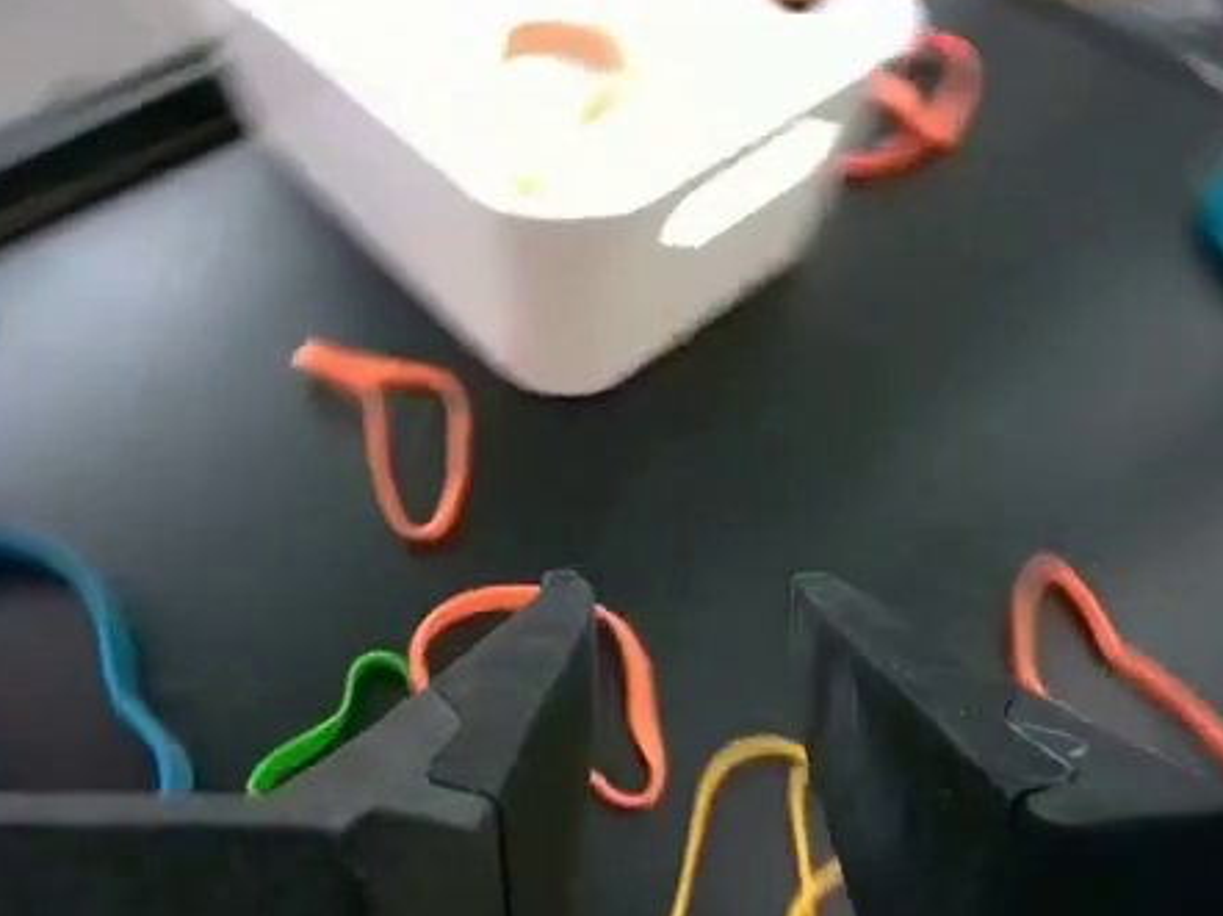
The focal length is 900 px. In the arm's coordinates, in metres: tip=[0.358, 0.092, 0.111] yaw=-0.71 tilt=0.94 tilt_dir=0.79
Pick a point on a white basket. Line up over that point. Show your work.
White basket: pixel (571, 275)
Going straight down, the gripper lands at: (608, 813)
Offset right in the picture ~ -0.015 m
Offset up in the picture ~ 0.107 m
Picture right, in the arm's axes = (cos(yaw), sin(yaw)) = (cos(-0.71), sin(-0.71)) = (0.758, -0.652)
Picture up, in the arm's axes = (-sin(yaw), cos(yaw)) = (0.652, 0.758)
Move = offset right * picture right + offset up * picture up = -0.015 * (0.758, -0.652) + 0.107 * (0.652, 0.758) = (0.058, 0.091) m
Target = tip + move = (0.358, 0.092) + (0.058, 0.091) = (0.416, 0.183) m
Length of the move = sqrt(0.058**2 + 0.091**2) = 0.108 m
Lined up to begin with (within 0.02 m)? 0.108 >= 0.02, so no
